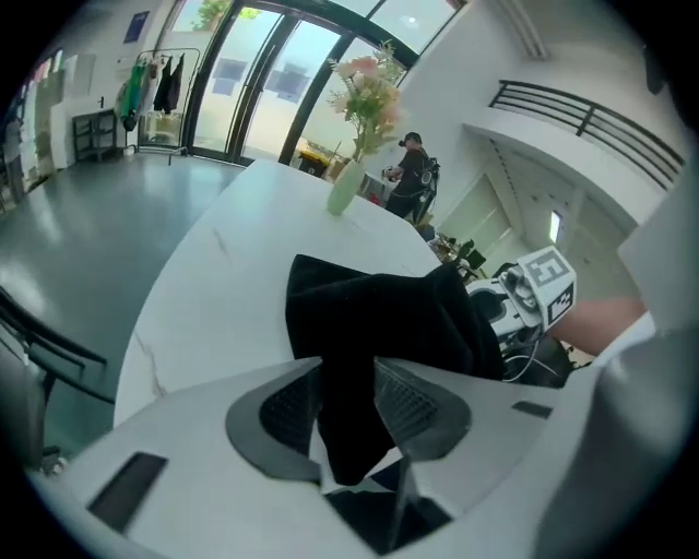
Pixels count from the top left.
Does point 249,141 sit beyond the 4 m mark from the camera?
no
what depth is point 298,135 at
Answer in a sentence.
The distance from the camera to point 298,135 is 1.90 m.
Depth-wise, which is further back, point 458,169 or point 363,246? Answer in a sentence.
Comparing point 458,169 with point 363,246, the object at greater depth is point 458,169.
please estimate depth for point 471,200
Answer in a sentence.
In camera coordinates, point 471,200 has a depth of 3.04 m.
Work out how far point 311,146 is from the camera's viewpoint. Answer in a sentence.
The z-distance from the camera to point 311,146 is 2.11 m.
Estimate depth: point 321,161. Answer in a sentence.
Seen from the camera, point 321,161 lies at a depth of 2.00 m.
